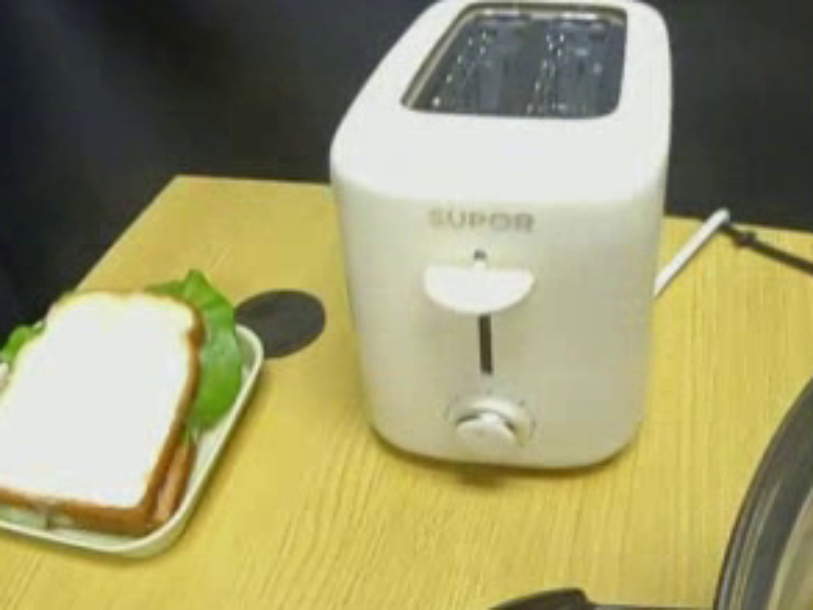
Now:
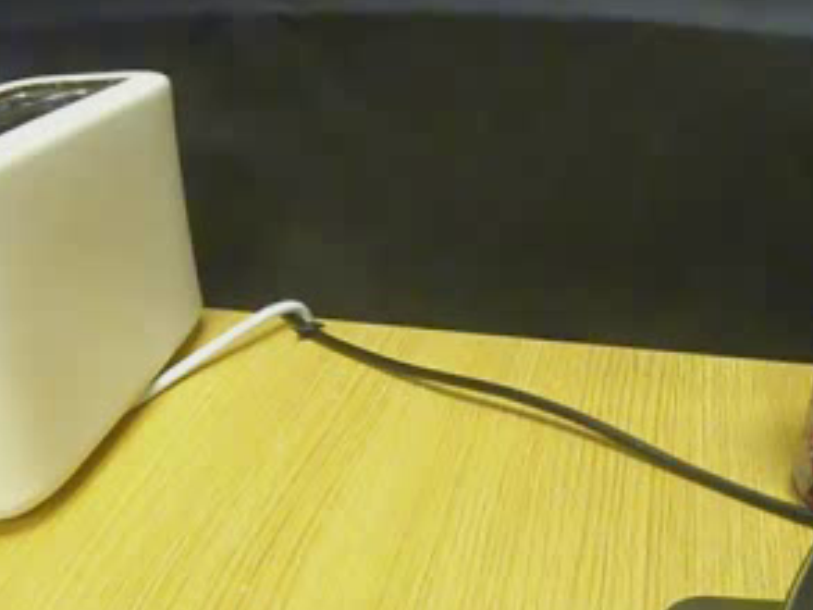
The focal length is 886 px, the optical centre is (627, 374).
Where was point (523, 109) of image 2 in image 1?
out of view
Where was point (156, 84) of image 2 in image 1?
[655, 18]
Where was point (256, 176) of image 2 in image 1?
hidden
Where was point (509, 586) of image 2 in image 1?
out of view
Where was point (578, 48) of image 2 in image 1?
out of view
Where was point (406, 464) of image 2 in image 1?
out of view
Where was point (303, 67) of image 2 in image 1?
out of view
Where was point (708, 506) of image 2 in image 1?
out of view
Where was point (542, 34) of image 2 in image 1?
out of view
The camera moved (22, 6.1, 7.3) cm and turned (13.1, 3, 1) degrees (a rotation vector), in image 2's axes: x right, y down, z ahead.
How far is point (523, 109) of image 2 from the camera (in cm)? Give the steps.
In image 1: out of view, so can't triangulate
Depth ≈ 52.1 cm
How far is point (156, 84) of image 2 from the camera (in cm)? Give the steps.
In image 1: (655, 18)
Lens distortion: too large to triangulate
Depth ≈ 36.7 cm
